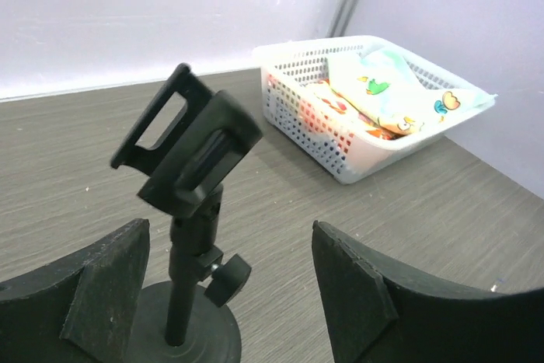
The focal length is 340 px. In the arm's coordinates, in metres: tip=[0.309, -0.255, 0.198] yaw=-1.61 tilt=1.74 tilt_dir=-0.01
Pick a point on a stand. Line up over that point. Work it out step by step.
Stand: pixel (184, 340)
Spot straight below the gripper: (230, 228)
Offset right in the picture: about -0.011 m
Offset up in the picture: about 0.021 m, after correcting for the viewing angle (in raw pixels, the point is below the landing spot)
Picture right, in the arm's axes = (cos(yaw), sin(yaw)) = (cos(-1.61), sin(-1.61)) = (-0.039, -0.999)
Picture up, in the arm's axes = (-sin(yaw), cos(yaw)) = (0.999, -0.039)
Move = offset right * picture right + offset up * picture up = -0.011 * (-0.039, -0.999) + 0.021 * (0.999, -0.039) = (0.021, 0.010) m
Target = tip + move = (0.309, -0.255) + (0.021, 0.010) = (0.330, -0.245) m
Length of the move = sqrt(0.021^2 + 0.010^2) = 0.023 m
Lined up before moving (within 0.02 m)? 0.023 >= 0.02, so no
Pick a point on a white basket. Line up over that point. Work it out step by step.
White basket: pixel (349, 151)
Spot straight below the gripper: (230, 228)
Offset right in the picture: about 0.166 m
Offset up in the picture: about 0.251 m
Picture right, in the arm's axes = (cos(yaw), sin(yaw)) = (cos(-1.61), sin(-1.61)) = (-0.039, -0.999)
Picture up, in the arm's axes = (-sin(yaw), cos(yaw)) = (0.999, -0.039)
Move = offset right * picture right + offset up * picture up = 0.166 * (-0.039, -0.999) + 0.251 * (0.999, -0.039) = (0.244, -0.176) m
Target = tip + move = (0.309, -0.255) + (0.244, -0.176) = (0.553, -0.431) m
Length of the move = sqrt(0.244^2 + (-0.176)^2) = 0.301 m
Lined up before moving (within 0.02 m)? 0.301 >= 0.02, so no
